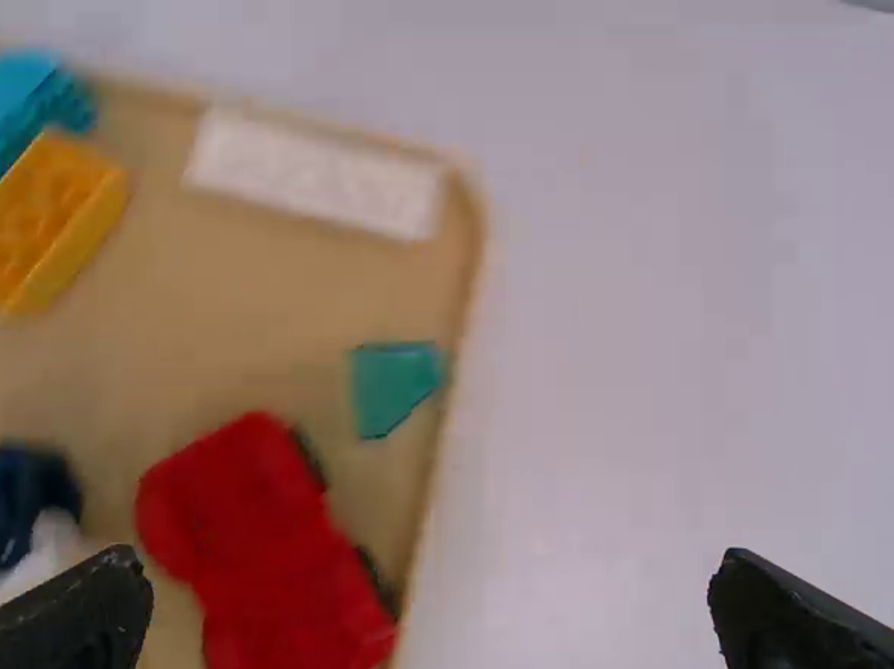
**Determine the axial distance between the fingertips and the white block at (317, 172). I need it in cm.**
16.6 cm

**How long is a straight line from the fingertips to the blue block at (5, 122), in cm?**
22.4 cm

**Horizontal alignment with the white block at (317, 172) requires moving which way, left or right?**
Left

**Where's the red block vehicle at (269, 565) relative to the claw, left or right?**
Left

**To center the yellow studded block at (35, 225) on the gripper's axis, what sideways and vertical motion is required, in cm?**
14.0 cm to the left, 2.6 cm up

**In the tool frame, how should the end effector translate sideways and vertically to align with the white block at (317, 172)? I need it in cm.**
4.2 cm to the left, 4.1 cm up

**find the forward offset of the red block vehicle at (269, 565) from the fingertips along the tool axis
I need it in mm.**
71 mm

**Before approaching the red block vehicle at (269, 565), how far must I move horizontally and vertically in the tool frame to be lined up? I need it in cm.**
5.0 cm to the left, 6.7 cm down

